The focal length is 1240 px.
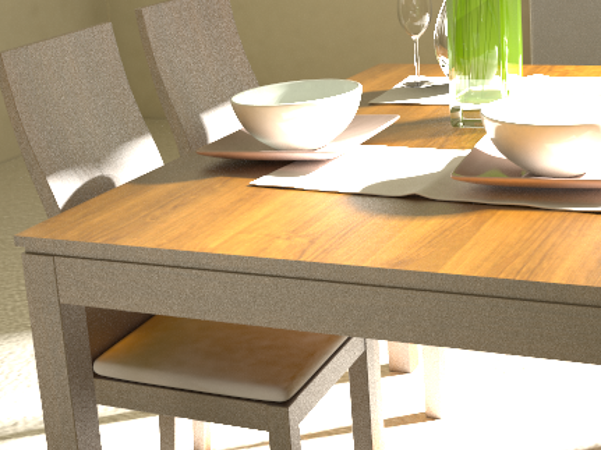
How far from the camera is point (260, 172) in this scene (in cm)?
208

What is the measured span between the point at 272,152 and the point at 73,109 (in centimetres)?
40

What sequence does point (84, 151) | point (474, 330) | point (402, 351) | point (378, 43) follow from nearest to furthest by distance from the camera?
point (474, 330)
point (84, 151)
point (402, 351)
point (378, 43)

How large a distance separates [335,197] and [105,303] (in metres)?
0.38

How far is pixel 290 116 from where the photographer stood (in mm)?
2068

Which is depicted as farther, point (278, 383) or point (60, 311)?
point (278, 383)

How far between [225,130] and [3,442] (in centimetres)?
94

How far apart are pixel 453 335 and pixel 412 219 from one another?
0.82ft

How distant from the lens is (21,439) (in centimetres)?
298

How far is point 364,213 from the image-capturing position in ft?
5.92

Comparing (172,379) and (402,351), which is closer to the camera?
(172,379)

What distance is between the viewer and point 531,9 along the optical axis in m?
5.09

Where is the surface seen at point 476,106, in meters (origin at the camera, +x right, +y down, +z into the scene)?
(0.32, -0.22, 2.26)

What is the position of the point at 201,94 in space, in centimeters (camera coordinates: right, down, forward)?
(-22, -29, 268)

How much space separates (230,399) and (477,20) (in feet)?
2.63

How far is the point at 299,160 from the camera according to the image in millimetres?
2124

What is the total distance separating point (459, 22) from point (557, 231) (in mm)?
681

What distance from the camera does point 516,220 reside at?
1.72m

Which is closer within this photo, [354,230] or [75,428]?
[354,230]

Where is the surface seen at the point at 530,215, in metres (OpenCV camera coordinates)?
(0.32, -0.01, 1.74)

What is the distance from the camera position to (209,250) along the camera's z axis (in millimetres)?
1691

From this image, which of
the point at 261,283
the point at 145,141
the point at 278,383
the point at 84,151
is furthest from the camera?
the point at 145,141

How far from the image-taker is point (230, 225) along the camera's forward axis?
5.90 ft
